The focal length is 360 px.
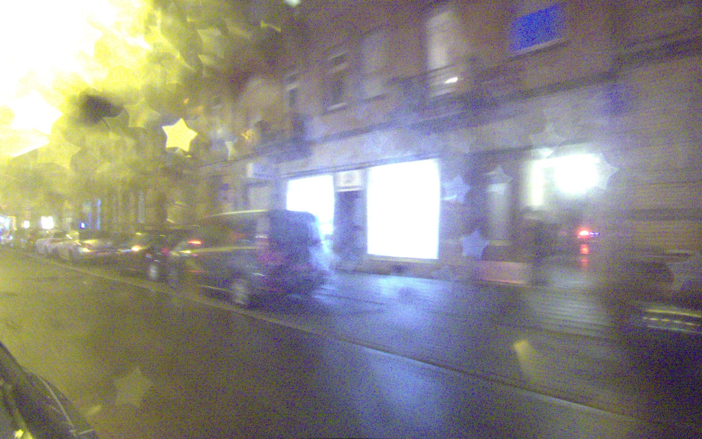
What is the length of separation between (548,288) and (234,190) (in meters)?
11.8

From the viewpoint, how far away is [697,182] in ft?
20.2

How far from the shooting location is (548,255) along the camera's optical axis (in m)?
8.34

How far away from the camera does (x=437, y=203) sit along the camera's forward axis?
1007 centimetres

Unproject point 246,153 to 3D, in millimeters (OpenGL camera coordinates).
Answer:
(-4076, 2595, -14981)

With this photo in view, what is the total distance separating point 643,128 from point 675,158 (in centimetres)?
216

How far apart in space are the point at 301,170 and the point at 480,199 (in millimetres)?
6041

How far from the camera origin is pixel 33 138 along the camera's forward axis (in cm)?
5434

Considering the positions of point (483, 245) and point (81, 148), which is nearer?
point (483, 245)

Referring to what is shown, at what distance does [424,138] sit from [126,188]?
22.2 m

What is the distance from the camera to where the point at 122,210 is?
24723mm

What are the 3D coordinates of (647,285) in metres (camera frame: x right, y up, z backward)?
(5.28, -1.15, -6.39)

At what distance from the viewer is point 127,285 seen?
396 inches

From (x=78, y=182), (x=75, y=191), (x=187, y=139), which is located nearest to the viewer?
(x=187, y=139)

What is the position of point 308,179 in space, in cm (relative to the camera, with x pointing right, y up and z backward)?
(-130, 132, -1278)

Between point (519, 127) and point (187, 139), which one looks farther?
point (187, 139)

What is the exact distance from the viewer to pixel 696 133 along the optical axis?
20.2 ft

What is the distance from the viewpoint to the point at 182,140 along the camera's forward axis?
1884cm

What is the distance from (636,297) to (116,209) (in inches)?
1112

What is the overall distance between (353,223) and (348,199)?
80 centimetres

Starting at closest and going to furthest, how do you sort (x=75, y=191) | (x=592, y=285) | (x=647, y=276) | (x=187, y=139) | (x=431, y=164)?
1. (x=647, y=276)
2. (x=592, y=285)
3. (x=431, y=164)
4. (x=187, y=139)
5. (x=75, y=191)

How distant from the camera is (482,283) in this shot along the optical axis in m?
8.62
